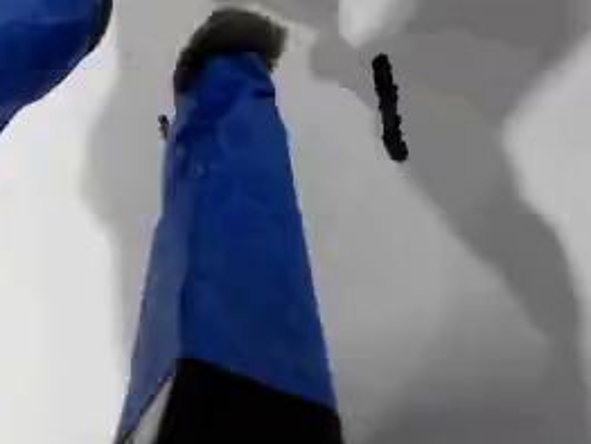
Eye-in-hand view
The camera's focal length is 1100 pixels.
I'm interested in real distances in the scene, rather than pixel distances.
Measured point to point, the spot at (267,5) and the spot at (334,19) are 12 mm apart.
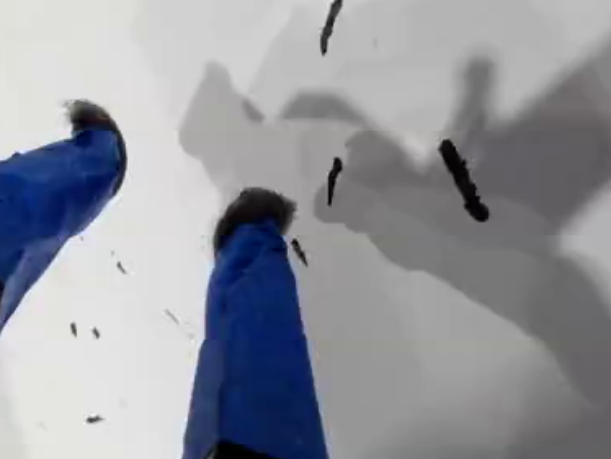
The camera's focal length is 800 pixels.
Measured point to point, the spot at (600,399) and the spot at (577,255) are 26 mm apart.
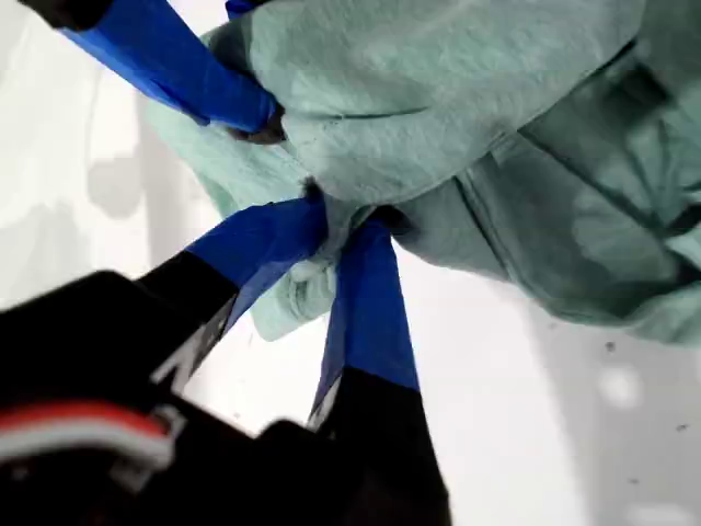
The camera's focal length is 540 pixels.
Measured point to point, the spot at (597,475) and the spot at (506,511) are 51 mm apart.
